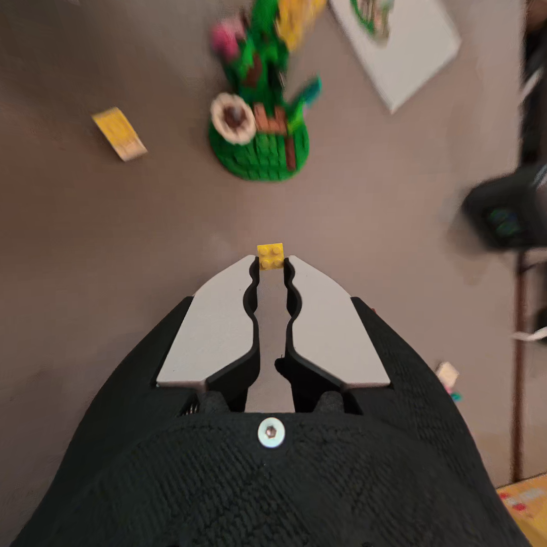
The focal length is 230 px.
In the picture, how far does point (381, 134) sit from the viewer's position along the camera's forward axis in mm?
216

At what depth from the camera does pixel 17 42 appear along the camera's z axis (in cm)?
13.2

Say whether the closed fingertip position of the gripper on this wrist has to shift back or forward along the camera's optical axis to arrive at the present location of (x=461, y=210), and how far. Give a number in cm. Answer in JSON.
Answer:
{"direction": "forward", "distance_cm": 10.9}

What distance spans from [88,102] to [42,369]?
165 mm

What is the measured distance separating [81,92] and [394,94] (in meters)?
0.253

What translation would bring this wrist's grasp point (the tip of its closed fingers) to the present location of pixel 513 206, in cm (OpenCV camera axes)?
(22.7, -5.5, 7.2)

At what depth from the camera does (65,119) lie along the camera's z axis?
0.139m

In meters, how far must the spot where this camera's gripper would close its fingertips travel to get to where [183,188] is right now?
0.083

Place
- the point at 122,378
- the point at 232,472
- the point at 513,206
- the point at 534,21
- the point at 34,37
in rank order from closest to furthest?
the point at 232,472 → the point at 122,378 → the point at 34,37 → the point at 513,206 → the point at 534,21

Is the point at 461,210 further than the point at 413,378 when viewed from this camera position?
Yes

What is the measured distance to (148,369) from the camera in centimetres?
6.7

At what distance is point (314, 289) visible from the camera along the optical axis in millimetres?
99

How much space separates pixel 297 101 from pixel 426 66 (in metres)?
0.184

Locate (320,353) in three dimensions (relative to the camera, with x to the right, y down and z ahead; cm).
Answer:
(1.5, 2.5, 7.1)

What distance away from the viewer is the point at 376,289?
218 millimetres

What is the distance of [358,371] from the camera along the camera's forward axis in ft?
0.219

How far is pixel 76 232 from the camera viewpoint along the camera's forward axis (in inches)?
5.58

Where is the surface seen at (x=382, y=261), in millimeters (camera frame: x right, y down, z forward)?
(104, -12, 220)

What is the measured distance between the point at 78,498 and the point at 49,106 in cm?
19.6

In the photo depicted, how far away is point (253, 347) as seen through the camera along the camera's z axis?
73 mm

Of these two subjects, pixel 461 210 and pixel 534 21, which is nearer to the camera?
pixel 461 210

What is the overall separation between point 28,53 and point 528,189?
377 mm

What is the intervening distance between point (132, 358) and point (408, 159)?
0.275 m

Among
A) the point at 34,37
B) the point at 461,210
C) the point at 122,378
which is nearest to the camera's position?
the point at 122,378

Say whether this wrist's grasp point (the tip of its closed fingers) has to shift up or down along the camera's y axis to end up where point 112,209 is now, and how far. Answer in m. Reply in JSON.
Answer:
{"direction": "up", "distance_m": 0.033}

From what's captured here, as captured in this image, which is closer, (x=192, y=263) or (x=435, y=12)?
(x=192, y=263)

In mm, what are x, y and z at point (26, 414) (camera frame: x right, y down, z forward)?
(-144, 82, 134)
